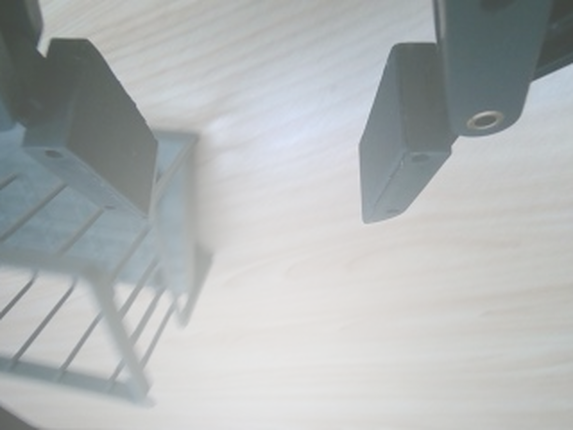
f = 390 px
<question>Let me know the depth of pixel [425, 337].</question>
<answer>27.6 centimetres</answer>
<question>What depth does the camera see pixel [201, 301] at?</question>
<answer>30.3 centimetres</answer>
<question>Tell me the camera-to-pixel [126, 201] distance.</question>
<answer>9.0 centimetres</answer>
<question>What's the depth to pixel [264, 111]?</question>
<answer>19.9 centimetres</answer>
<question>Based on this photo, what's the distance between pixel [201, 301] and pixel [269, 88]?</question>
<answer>18.0 centimetres</answer>
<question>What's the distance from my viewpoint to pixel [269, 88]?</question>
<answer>19.1 centimetres</answer>
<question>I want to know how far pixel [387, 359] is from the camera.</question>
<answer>30.1 centimetres</answer>
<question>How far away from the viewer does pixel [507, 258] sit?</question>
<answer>21.8 centimetres</answer>
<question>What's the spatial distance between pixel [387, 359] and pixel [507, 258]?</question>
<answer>13.0 centimetres</answer>
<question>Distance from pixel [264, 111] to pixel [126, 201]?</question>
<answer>12.2 centimetres</answer>
